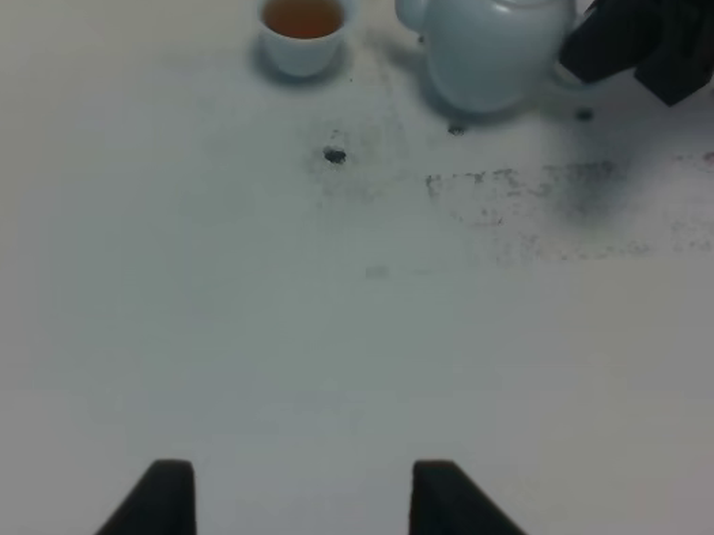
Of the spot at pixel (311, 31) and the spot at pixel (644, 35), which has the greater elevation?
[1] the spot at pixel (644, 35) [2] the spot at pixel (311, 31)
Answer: [1]
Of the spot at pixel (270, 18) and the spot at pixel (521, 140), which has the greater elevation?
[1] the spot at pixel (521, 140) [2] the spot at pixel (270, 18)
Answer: [2]
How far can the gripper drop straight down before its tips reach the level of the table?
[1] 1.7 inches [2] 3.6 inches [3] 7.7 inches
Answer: [3]
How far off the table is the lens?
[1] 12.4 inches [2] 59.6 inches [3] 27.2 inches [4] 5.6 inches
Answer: [1]
